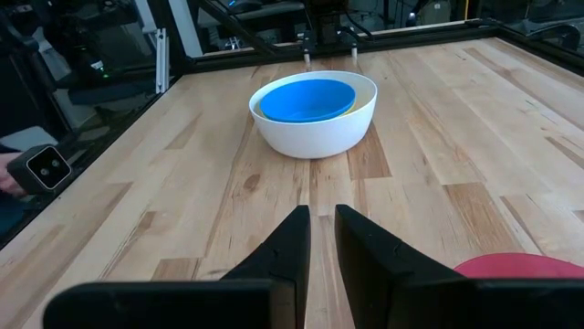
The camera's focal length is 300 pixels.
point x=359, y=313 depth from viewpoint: 79mm.
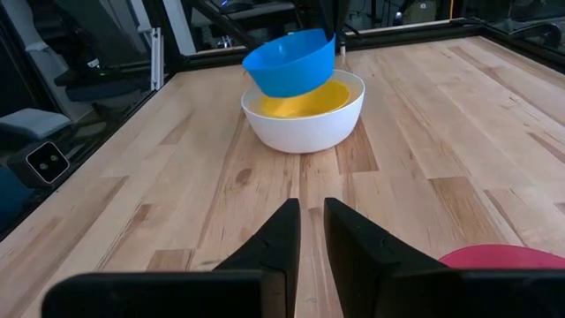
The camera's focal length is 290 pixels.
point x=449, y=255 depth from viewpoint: 173mm.
